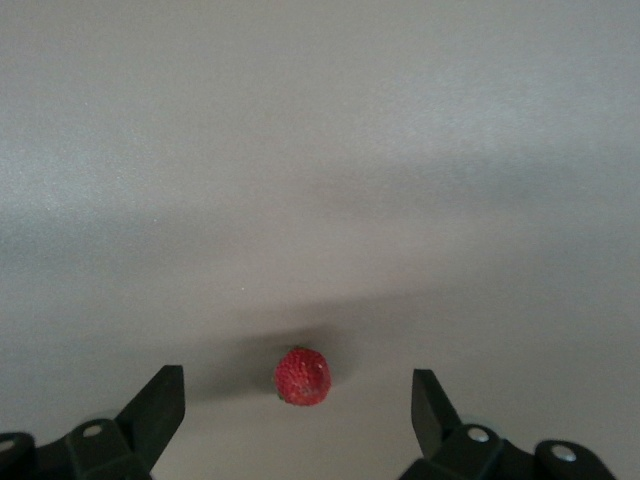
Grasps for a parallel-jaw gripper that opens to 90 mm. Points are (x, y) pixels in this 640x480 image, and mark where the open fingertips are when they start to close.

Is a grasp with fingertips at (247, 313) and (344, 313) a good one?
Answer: No

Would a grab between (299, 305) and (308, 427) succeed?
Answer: Yes

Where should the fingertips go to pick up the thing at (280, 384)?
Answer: [[254, 373], [347, 363]]

